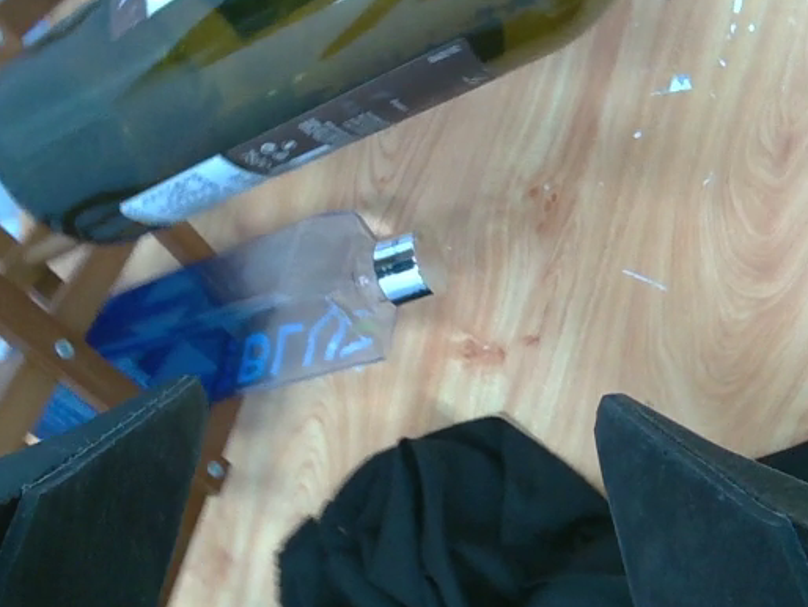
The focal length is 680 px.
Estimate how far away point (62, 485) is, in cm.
8.9
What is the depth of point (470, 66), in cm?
17.9
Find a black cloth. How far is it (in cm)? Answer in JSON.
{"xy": [451, 568], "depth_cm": 32.8}
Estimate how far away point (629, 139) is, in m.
0.33
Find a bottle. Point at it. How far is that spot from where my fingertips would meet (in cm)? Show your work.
Where the fingertips would meet: at (398, 401), depth ≈ 14.9 cm
Bottle: at (266, 293), depth ≈ 34.1 cm
Forward = object depth - fingertip depth = 34.1 - 14.9 = 19.2 cm
Right of the fingertips ≈ -6.7 cm
Down from the fingertips ≈ -3.0 cm
Straight-line distance = sqrt(forward^2 + right^2 + down^2) = sqrt(19.2^2 + (-6.7)^2 + (-3.0)^2) = 20.6 cm
